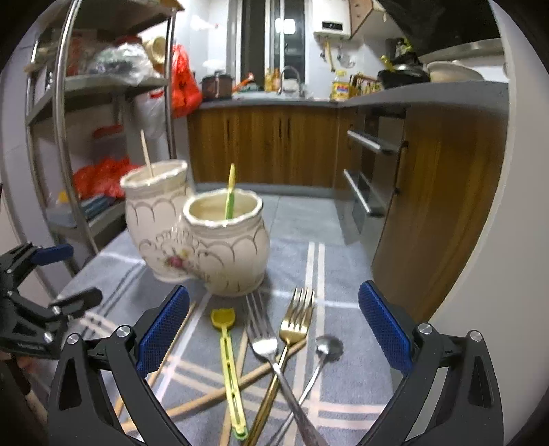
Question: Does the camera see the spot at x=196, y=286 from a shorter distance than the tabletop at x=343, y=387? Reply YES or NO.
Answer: NO.

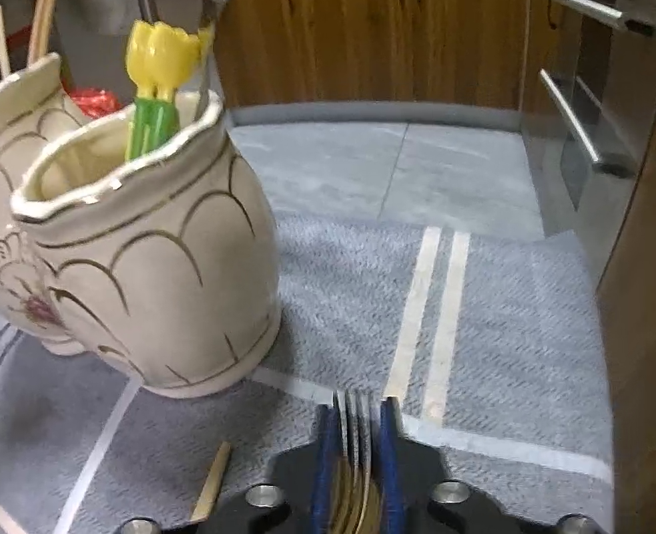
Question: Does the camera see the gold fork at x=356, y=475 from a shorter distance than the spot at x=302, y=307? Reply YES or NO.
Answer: YES.

